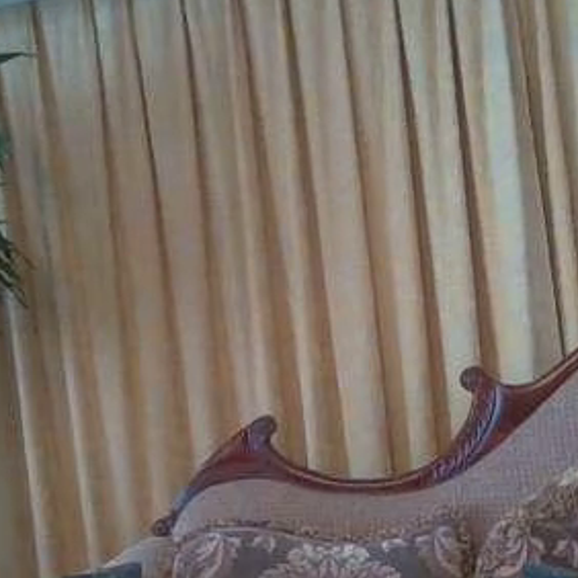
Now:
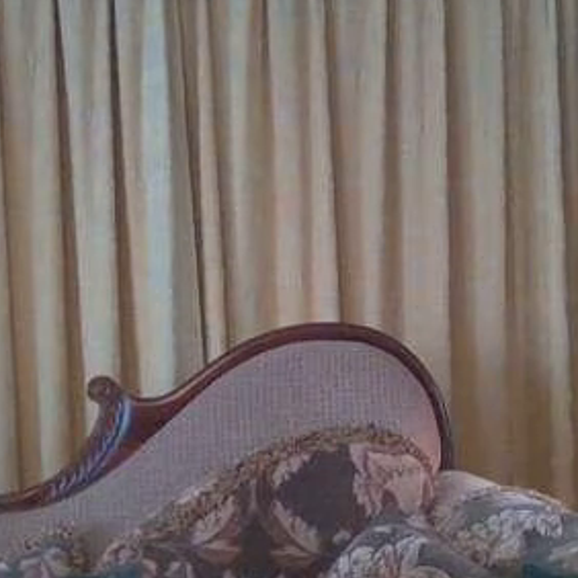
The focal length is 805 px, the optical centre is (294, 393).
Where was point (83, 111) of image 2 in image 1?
[429, 116]
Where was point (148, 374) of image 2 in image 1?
[507, 361]
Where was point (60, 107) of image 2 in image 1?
[408, 116]
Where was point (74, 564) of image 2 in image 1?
[463, 541]
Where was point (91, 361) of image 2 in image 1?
[452, 351]
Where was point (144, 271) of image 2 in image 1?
[497, 260]
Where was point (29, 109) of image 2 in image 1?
[381, 123]
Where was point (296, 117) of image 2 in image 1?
out of view
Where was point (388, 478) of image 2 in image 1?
out of view
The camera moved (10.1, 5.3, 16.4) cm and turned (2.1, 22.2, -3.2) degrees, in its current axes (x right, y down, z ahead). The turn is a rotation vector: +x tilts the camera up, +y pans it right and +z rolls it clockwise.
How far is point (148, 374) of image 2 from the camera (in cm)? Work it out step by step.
Match in image 1: (507, 361)
Lens distortion: small
Corrected for the turn = (507, 361) rotated by (-2.1, -22.2, 3.2) degrees = (190, 394)
Disparity in x = 190 - 148 = 42 px
Pixels from centre = 190 - 294 = -104 px
Depth = (focal length × move right - pixels from centre × move ahead) / disparity = (805 × 10.1 - (-104) × 16.4) / 42 = (8130.5 - (-1705.6)) / 42 = 9836.1 / 42 = 234.2 cm
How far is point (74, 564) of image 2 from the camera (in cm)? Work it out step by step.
Match in image 1: (463, 541)
Lens distortion: small
Corrected for the turn = (463, 541) rotated by (-2.1, -22.2, 3.2) degrees = (138, 572)
Disparity in x = 138 - 74 = 64 px
Pixels from centre = 138 - 294 = -156 px
Depth = (focal length × move right - pixels from centre × move ahead) / disparity = (805 × 10.1 - (-156) × 16.4) / 64 = (8130.5 - (-2558.4)) / 64 = 10688.9 / 64 = 167.0 cm
